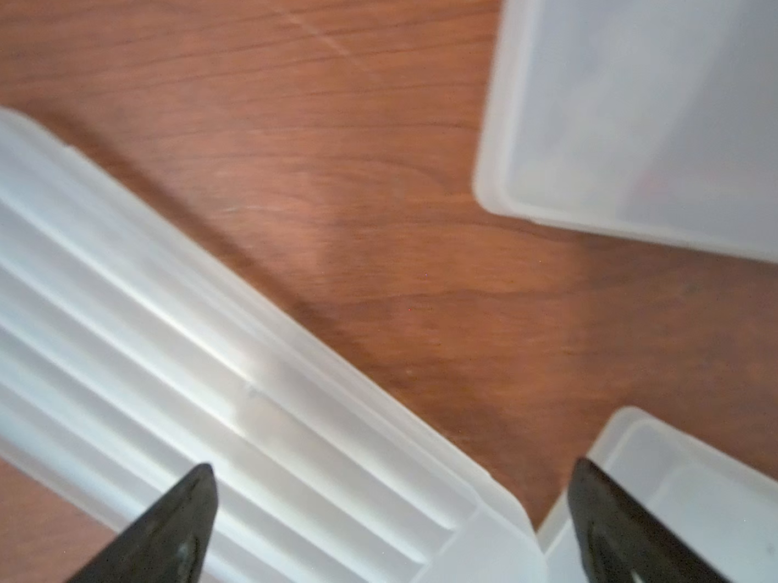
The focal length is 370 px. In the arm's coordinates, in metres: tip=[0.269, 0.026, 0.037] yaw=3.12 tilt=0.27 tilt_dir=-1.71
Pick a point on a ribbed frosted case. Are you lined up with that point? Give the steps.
Ribbed frosted case: at (105, 322)
Where the gripper would land: (394, 420)
Offset right in the image ≈ -0.088 m
Offset up in the image ≈ 0.031 m
Image right, in the arm's axes = (cos(yaw), sin(yaw)) = (cos(3.12), sin(3.12)) = (-1.000, 0.022)
Image up, in the arm's axes = (-sin(yaw), cos(yaw)) = (-0.022, -1.000)
Move = offset right × image right + offset up × image up = -0.088 × (-1.000, 0.022) + 0.031 × (-0.022, -1.000) = (0.087, -0.033) m
Goal = tip + move = (0.269, 0.026) + (0.087, -0.033) = (0.356, -0.007) m
Distance to move = √(0.087² + (-0.033)²) = 0.093 m
Lined up (within 0.02 m)? 0.093 ≥ 0.02, so no
